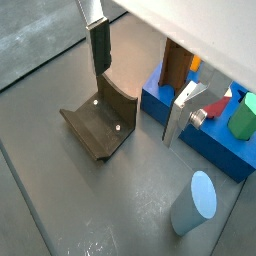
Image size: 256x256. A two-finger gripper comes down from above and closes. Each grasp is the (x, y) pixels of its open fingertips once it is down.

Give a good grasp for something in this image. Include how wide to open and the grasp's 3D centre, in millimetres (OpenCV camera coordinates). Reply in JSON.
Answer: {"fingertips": [[177, 167], [214, 245]], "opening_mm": 83, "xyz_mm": [93, 75, 208]}

